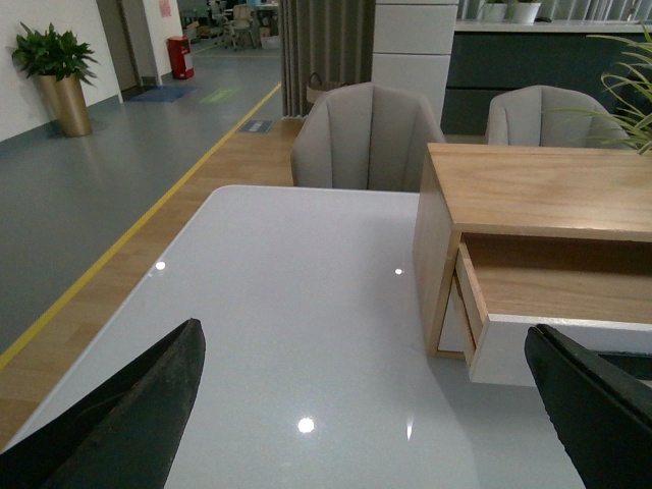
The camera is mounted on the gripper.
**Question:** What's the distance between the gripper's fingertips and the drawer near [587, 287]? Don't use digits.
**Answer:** seventeen inches

